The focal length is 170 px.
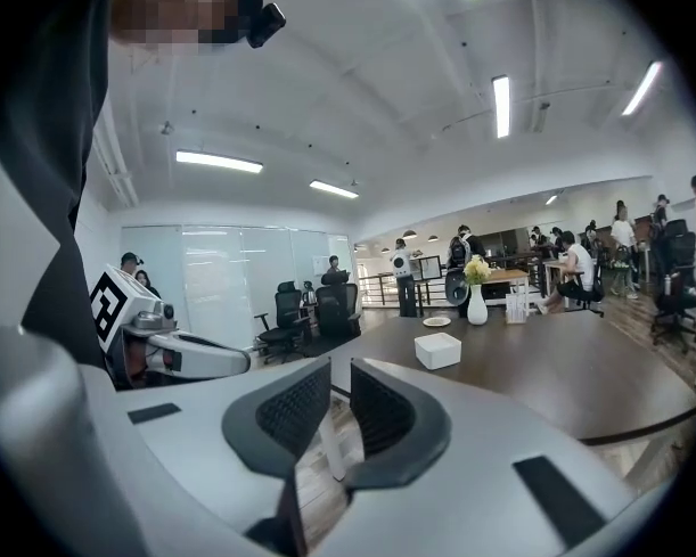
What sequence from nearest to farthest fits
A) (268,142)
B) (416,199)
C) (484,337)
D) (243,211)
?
(484,337) < (268,142) < (243,211) < (416,199)

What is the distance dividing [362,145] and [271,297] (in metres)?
3.66

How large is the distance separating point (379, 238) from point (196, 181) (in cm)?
468.2

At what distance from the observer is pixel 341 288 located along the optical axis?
194.4cm

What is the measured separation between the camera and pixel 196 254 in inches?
93.02

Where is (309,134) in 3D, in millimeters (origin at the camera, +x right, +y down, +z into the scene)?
(-678, -2553, 2477)

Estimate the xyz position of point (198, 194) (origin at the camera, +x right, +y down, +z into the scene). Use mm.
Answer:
(-2789, -1577, 2395)

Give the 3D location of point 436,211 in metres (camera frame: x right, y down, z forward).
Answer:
(2.030, -1.527, 3.524)

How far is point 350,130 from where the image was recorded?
2550 millimetres

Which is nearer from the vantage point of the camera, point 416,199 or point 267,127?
point 267,127

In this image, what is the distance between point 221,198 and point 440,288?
5101 millimetres

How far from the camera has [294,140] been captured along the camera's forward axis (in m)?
2.52

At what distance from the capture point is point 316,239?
169.90 inches

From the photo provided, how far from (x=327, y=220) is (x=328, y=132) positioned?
92.13 inches

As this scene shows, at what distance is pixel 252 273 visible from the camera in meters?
3.08

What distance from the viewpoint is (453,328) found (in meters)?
0.78

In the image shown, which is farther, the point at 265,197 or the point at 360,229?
the point at 360,229

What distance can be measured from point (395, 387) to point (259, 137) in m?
3.57

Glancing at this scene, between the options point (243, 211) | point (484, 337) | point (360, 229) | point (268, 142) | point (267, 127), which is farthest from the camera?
point (360, 229)

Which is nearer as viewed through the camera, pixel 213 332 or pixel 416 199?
pixel 213 332

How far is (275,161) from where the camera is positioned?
2.84 metres

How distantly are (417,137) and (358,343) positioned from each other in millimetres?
4047

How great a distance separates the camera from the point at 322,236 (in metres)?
4.49
